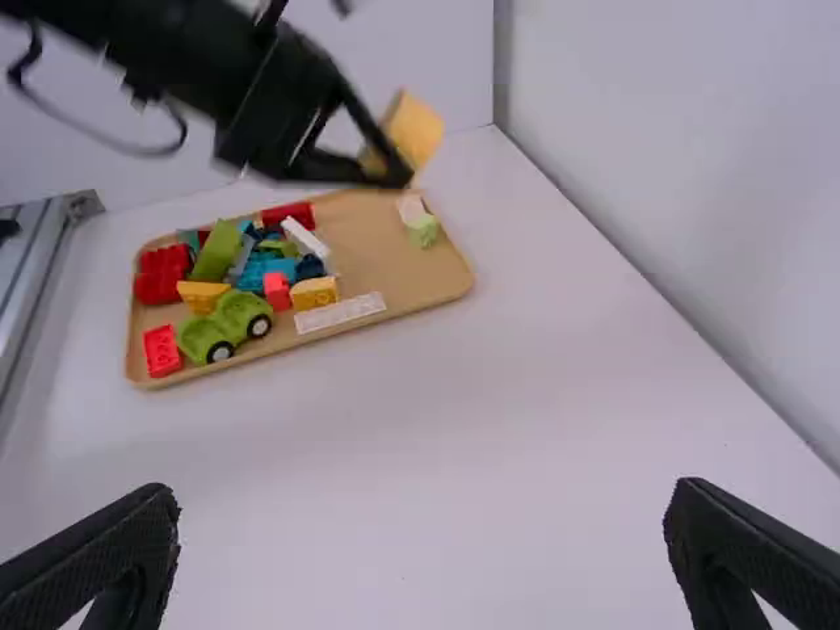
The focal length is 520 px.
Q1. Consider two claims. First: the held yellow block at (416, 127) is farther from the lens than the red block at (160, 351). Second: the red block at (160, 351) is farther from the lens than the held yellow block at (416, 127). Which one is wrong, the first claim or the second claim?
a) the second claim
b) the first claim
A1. b

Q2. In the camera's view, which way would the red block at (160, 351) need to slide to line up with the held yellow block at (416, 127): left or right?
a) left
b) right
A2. b

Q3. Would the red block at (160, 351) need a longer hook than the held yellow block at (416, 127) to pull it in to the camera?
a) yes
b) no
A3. a

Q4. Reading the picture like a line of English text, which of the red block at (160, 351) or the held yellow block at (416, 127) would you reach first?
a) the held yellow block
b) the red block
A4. b

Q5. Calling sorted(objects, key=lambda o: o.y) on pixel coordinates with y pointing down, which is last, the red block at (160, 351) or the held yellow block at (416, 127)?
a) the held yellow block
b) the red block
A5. b

